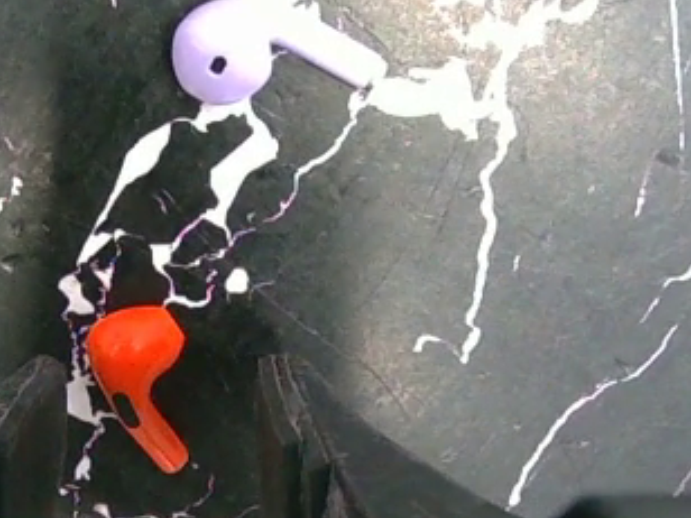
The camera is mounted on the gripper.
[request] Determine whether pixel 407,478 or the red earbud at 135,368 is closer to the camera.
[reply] pixel 407,478
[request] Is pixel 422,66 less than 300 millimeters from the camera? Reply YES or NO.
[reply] YES
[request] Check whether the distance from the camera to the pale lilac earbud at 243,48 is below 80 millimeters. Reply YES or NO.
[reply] NO
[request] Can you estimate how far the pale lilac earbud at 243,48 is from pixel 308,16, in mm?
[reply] 15
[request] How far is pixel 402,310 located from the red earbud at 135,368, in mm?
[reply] 48
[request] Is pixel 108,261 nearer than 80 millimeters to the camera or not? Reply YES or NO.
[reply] NO
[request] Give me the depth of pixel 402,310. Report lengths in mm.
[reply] 159
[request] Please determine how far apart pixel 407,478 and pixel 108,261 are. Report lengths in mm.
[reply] 77
